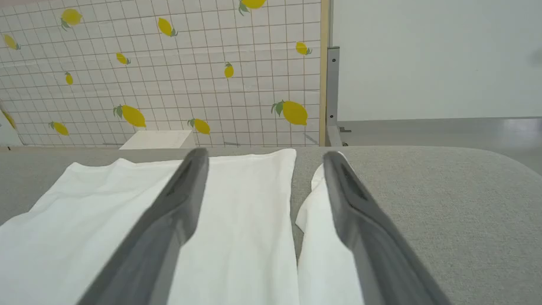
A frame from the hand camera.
Question: quick q: point (236, 132) farther from cam than point (299, 62)? (Y/N)
Answer: Y

Question: quick q: point (334, 14) farther from cam than point (199, 163)? (Y/N)
Answer: Y

Question: quick q: point (82, 127) farther from cam than point (100, 227)? (Y/N)
Answer: Y

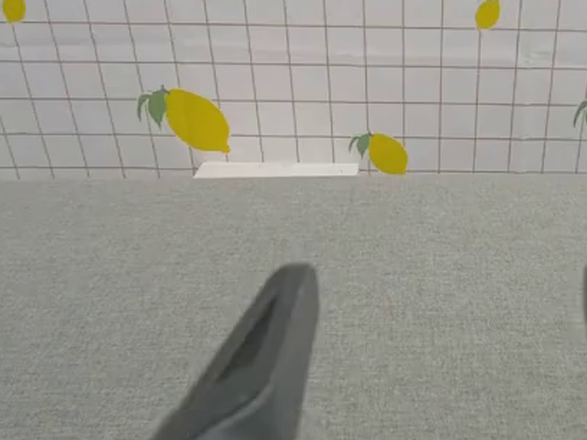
Question: quick q: point (245, 240) farther from cam than point (0, 411)? (Y/N)
Answer: Y

Question: quick q: point (74, 203) farther from cam than point (213, 89)? (Y/N)
Answer: N

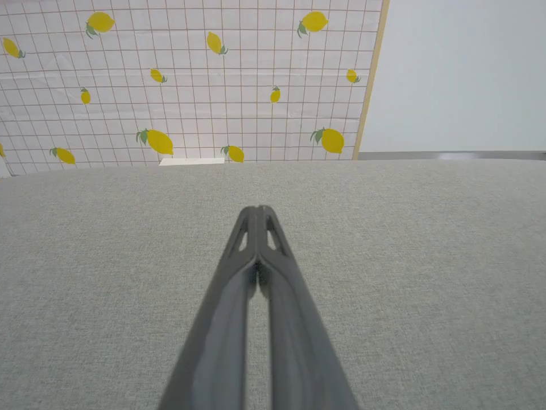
Question: quick q: point (102, 44) farther from cam than point (314, 163)? (Y/N)
Answer: Y

Question: quick q: point (400, 351) farther from cam than point (231, 124)? (Y/N)
Answer: N

